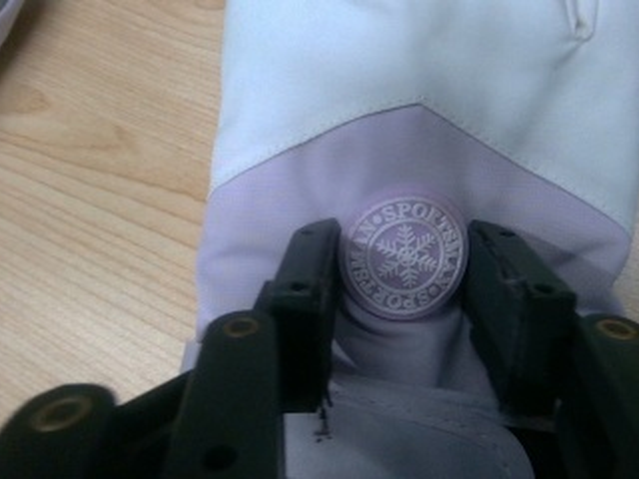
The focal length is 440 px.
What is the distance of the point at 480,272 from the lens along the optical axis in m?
0.085

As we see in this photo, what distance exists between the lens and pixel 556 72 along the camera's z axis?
91 mm

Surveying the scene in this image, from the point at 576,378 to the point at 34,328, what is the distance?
0.488 ft

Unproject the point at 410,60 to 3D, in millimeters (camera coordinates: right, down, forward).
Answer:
(20, -40, 94)

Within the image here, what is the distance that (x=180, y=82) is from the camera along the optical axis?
0.482 feet

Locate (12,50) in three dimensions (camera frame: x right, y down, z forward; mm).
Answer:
(-109, -68, 165)

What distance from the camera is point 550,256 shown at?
90 mm

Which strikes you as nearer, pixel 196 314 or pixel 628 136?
pixel 628 136

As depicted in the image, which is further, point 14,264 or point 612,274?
point 14,264

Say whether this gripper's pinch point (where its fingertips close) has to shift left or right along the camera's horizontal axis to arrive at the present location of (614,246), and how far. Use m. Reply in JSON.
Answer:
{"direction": "right", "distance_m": 0.044}

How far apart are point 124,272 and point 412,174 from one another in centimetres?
9.4

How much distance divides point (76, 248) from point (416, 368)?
0.112 meters

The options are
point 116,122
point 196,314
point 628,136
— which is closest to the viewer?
point 628,136

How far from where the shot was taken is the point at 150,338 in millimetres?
132

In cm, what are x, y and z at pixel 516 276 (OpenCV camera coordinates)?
(3.5, 0.7, 7.4)

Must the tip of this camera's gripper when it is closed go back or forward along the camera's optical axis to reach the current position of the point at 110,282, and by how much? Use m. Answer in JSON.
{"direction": "forward", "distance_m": 0.027}

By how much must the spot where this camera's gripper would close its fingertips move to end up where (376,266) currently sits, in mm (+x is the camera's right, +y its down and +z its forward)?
(-7, -1, -20)

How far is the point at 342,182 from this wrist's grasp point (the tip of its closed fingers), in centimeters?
2.8

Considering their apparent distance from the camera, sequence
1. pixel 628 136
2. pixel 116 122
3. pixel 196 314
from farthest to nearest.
pixel 116 122 → pixel 196 314 → pixel 628 136

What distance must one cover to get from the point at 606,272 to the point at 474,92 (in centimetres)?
4.8

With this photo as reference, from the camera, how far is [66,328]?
0.456 ft

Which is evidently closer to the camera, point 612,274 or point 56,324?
point 612,274

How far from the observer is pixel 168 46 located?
0.495 feet

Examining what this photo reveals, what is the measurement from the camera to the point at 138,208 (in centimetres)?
14.1

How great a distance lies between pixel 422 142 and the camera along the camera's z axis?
3.66 inches

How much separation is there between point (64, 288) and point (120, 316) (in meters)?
0.022

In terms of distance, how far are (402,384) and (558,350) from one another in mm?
34
